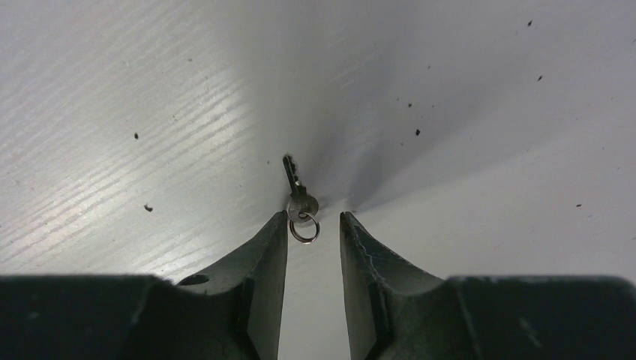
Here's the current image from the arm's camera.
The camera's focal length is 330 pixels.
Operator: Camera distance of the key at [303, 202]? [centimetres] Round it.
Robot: 15 centimeters.
